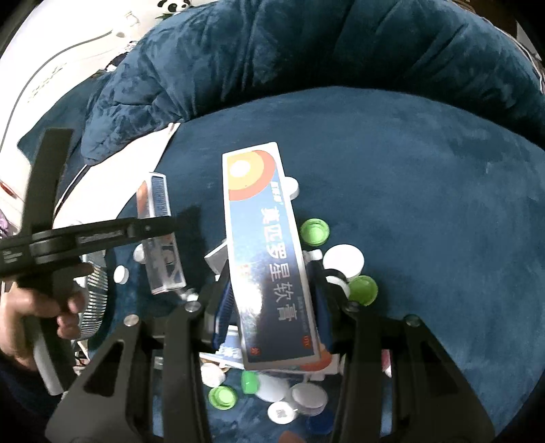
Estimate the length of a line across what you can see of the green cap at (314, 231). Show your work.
True span ≈ 3.2 cm
Endpoints: (314, 218), (314, 246)
Span in the image = 246 - 218 = 28 px
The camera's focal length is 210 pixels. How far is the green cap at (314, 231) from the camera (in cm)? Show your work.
Depth = focal length * true span / span in the image = 210 * 3.2 / 28 = 24.0 cm
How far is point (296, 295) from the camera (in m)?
0.092
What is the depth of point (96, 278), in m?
0.241
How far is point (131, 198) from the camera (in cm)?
36.9
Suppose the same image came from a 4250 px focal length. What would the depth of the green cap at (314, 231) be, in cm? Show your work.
Depth = focal length * true span / span in the image = 4250 * 3.2 / 28 = 485.7 cm
